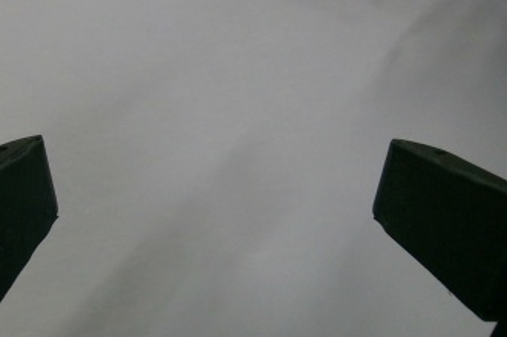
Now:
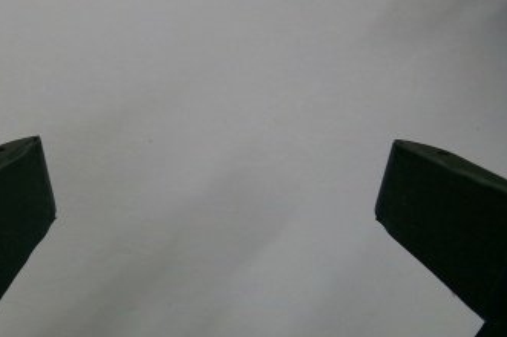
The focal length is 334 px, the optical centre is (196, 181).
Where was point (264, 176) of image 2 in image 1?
[187, 255]
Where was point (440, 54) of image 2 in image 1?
[395, 52]
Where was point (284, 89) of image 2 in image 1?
[209, 132]
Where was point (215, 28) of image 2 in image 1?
[124, 63]
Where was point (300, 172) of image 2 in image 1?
[232, 241]
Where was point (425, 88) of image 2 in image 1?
[379, 100]
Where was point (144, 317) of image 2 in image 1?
out of view
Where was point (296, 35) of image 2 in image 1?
[223, 56]
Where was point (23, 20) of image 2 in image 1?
out of view
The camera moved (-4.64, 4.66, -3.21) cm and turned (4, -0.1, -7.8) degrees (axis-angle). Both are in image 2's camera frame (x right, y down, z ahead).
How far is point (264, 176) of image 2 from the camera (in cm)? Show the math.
Same point in image 1: (187, 255)
Lens distortion: small
Without the rotation = (187, 255) rotated by (-4, 0.1, 7.8) degrees = (176, 278)
Parallax in y = 278 - 176 = 102 px
Pixels from centre = 278 - 181 = 97 px
Depth = (focal length · move down - pixels from centre · move ahead) / parallax = (334 · 4.66 - 97 · (-3.21)) / 102 = (1556.44 - (-311.37)) / 102 = 1867.81 / 102 = 18.3 cm
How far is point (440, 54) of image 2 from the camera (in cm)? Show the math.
Same point in image 1: (395, 52)
Lens distortion: small
Without the rotation = (395, 52) rotated by (-4, 0.1, 7.8) degrees = (405, 105)
Parallax in y = 105 - 54 = 51 px
Pixels from centre = 105 - 181 = -76 px
Depth = (focal length · move down - pixels from centre · move ahead) / parallax = (334 · 4.66 - (-76) · (-3.21)) / 51 = (1556.44 - 243.96) / 51 = 1312.48 / 51 = 25.7 cm
